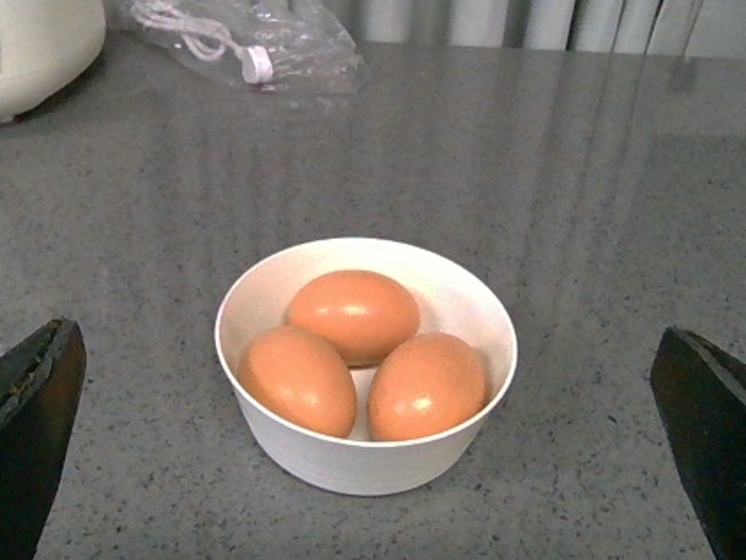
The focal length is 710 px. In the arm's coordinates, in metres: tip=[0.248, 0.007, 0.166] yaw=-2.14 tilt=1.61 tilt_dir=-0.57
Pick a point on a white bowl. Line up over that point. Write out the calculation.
White bowl: pixel (356, 463)
Going straight down, the gripper lands: below the image
Offset right in the image ≈ 0.008 m
Offset up in the image ≈ 0.093 m
Image right, in the arm's axes = (cos(yaw), sin(yaw)) = (cos(-2.14), sin(-2.14)) = (-0.539, -0.842)
Image up, in the arm's axes = (-sin(yaw), cos(yaw)) = (0.842, -0.539)
Move = offset right × image right + offset up × image up = 0.008 × (-0.539, -0.842) + 0.093 × (0.842, -0.539) = (0.074, -0.057) m
Goal = tip + move = (0.248, 0.007) + (0.074, -0.057) = (0.322, -0.050) m
Length of the move = √(0.074² + (-0.057)²) = 0.093 m
Already lined up (within 0.02 m)? 0.093 ≥ 0.02, so no
